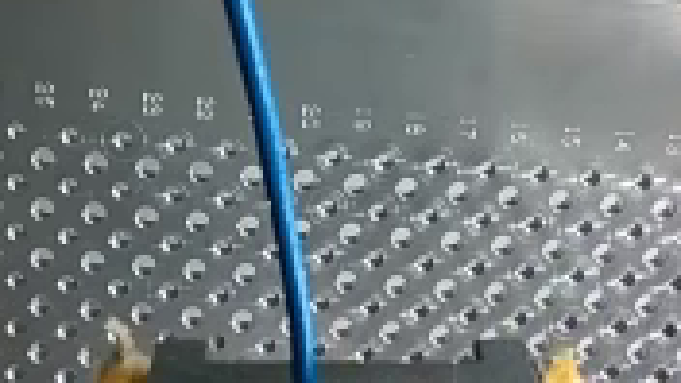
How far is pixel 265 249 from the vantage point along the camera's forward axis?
454mm

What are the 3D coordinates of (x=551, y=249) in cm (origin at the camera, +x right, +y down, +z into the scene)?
(8.3, 2.3, 46.0)

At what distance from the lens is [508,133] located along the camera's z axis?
44.4cm

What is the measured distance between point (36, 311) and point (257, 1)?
5.96 inches

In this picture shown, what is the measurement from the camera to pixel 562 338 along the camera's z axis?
46.7cm

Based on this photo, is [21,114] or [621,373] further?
[621,373]

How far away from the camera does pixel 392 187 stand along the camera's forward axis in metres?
0.448

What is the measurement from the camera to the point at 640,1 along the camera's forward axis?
43.1 centimetres

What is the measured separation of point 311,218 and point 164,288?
0.065 metres

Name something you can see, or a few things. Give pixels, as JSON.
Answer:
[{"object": "cable", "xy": [245, 32]}]

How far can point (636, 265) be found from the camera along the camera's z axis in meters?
0.459

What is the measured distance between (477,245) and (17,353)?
18.8 centimetres

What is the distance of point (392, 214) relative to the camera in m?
0.451

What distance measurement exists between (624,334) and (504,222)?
69mm

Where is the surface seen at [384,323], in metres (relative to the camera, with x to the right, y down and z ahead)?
(0.018, 0.053, 0.464)

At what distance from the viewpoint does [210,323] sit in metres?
0.462
